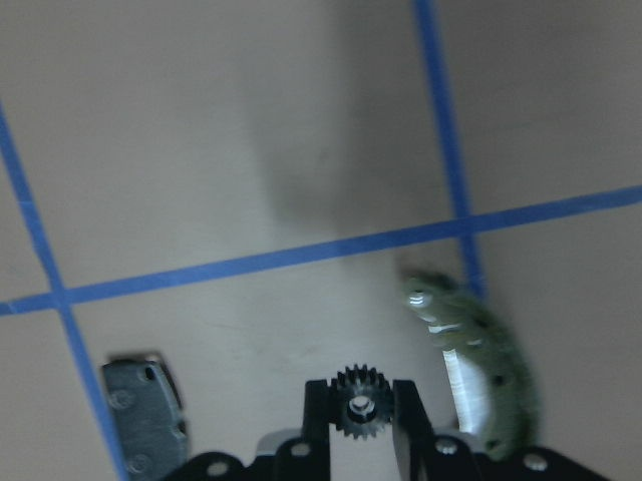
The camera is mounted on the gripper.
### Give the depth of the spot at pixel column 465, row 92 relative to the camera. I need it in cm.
About 24.3 cm.

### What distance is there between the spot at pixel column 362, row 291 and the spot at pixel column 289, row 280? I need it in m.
About 0.043 m.

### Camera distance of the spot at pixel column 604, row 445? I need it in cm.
It's 28.8 cm away.

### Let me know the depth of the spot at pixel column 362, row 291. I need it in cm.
Maybe 26.9 cm.

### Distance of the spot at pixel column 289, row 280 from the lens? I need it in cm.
Around 26.9 cm.

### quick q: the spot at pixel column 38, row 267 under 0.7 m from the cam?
yes

